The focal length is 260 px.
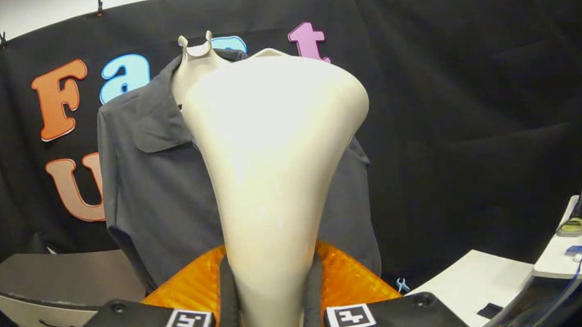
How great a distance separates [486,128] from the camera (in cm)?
87.8

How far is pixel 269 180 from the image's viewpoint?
106mm

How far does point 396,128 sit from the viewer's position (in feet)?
4.163

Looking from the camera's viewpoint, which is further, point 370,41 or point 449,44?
point 370,41

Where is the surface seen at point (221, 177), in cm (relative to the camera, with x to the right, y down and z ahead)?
(-3.0, 0.8, 11.3)

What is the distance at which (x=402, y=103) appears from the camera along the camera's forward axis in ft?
3.902

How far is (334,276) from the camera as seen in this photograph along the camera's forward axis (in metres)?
0.102

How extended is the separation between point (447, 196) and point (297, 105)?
1.263 m

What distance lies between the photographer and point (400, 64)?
1.129 metres

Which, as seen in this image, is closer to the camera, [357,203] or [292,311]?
[292,311]

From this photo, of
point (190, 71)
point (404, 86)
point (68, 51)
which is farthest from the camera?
point (404, 86)

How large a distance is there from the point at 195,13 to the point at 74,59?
582 millimetres

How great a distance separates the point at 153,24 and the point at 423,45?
1.221 meters

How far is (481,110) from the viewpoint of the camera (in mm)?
876

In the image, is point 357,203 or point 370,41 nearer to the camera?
point 357,203

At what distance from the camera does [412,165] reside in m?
1.234

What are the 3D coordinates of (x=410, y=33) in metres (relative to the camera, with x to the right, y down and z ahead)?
(0.598, -0.688, 1.023)

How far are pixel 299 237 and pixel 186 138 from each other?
297 millimetres

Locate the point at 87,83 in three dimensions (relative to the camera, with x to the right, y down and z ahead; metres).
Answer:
(-0.815, -0.332, 0.771)

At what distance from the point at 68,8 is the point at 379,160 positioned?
1770mm

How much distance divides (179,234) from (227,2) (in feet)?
3.606

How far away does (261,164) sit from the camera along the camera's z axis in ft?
0.347

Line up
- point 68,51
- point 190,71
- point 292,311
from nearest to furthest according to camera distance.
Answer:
point 292,311
point 190,71
point 68,51
